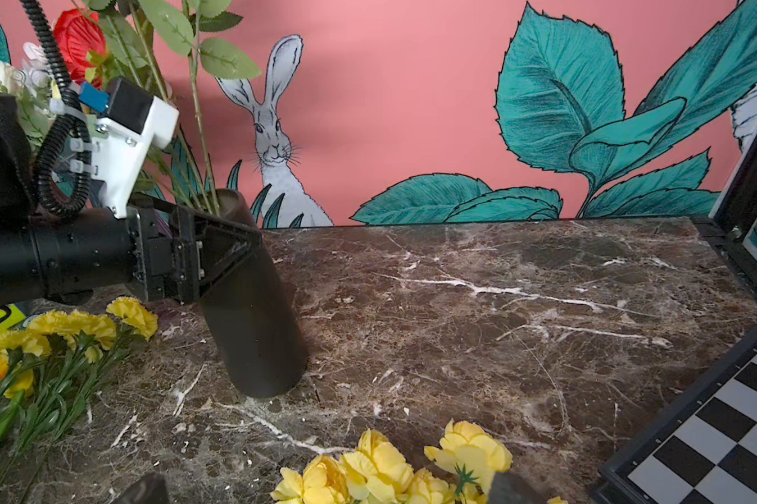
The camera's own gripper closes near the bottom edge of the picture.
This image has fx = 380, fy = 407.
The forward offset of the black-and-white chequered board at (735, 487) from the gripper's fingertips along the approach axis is 4.5 in.
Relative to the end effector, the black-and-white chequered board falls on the right.
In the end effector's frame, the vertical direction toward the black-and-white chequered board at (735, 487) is down.
